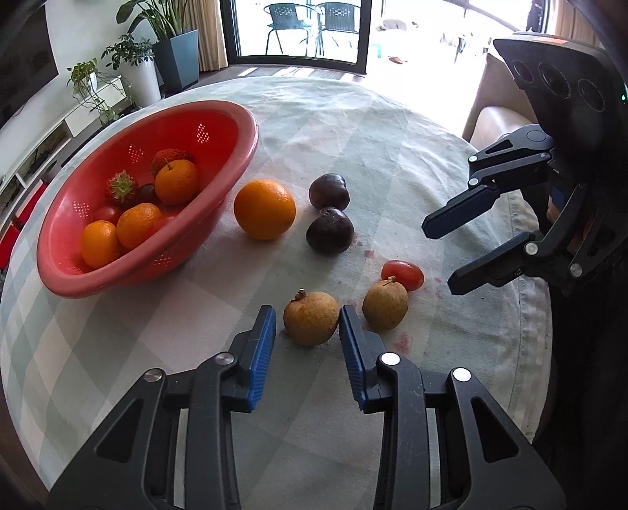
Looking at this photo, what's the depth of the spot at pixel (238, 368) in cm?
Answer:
7.5cm
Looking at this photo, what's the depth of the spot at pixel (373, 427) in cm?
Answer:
9.9cm
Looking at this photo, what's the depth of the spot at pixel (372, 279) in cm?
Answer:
14.7cm
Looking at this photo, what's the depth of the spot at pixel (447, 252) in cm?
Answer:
15.7cm
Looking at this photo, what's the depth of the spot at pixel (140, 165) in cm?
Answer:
19.2cm
